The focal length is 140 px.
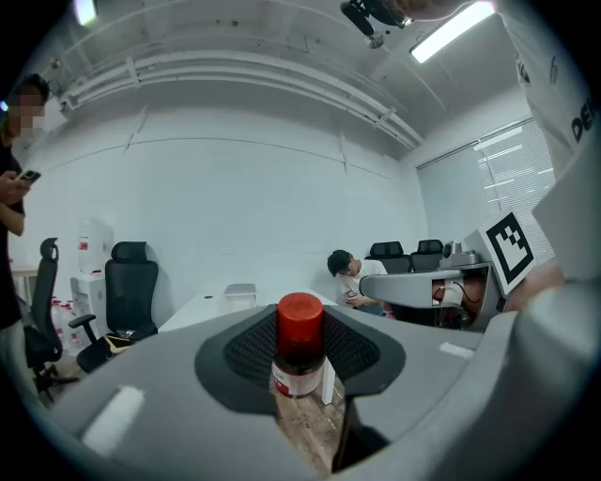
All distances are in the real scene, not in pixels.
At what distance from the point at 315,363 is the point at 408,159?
3170 mm

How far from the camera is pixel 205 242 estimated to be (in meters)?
0.999

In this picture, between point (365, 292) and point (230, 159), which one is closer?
point (365, 292)

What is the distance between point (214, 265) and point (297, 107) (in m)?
2.107

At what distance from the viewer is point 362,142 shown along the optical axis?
185.4cm

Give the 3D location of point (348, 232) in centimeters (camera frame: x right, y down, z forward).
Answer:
(53.6, -7.2, 152.6)

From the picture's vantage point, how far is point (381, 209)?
5.907 ft

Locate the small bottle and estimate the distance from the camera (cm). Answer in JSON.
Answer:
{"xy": [299, 347], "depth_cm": 9.6}

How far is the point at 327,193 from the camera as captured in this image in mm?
1470

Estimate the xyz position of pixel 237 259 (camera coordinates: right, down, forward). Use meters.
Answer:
(-0.511, 0.168, 1.082)

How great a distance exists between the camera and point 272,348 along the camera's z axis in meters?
0.094

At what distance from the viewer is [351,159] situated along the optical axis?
169.5 cm

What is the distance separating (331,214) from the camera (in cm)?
146.5

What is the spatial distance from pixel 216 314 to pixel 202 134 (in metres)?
1.545

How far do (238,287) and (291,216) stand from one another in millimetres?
749

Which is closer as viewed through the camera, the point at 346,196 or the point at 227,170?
the point at 227,170

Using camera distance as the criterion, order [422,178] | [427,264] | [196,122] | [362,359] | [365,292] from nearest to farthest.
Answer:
[362,359]
[365,292]
[196,122]
[427,264]
[422,178]

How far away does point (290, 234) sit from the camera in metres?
1.272
